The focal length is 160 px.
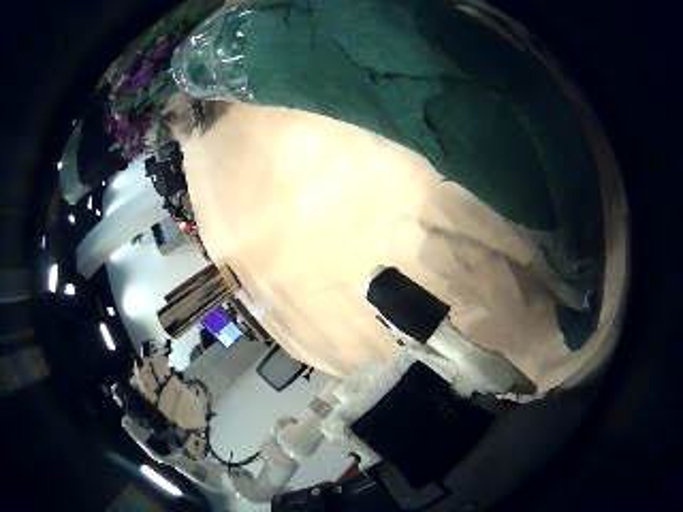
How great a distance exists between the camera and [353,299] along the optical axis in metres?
0.14

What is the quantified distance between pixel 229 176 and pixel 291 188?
12.3cm

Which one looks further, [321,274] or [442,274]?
[321,274]

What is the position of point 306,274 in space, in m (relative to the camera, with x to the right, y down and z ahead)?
(-0.031, 0.024, 0.166)

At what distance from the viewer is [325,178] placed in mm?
93

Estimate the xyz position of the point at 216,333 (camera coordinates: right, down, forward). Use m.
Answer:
(-1.454, 1.001, 1.519)

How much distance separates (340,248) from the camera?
116 millimetres

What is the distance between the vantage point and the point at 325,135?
0.254 feet

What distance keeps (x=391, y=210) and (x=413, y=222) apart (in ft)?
0.04

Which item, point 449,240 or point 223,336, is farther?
point 223,336

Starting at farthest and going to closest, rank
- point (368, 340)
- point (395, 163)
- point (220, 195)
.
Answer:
point (220, 195) > point (368, 340) > point (395, 163)

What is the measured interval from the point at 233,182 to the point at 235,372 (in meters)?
2.73

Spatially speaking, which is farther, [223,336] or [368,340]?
[223,336]

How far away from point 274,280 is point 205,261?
3.60m

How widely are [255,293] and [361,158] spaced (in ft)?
1.37

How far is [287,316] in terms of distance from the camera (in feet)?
1.03

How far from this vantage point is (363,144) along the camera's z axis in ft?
0.23

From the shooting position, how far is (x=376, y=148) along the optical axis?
0.07 meters

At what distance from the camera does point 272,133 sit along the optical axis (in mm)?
97

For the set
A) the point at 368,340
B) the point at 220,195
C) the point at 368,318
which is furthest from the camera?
the point at 220,195

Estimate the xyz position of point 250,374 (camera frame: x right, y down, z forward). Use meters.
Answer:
(-1.214, 1.749, 1.740)

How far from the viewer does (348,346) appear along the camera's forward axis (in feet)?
0.68
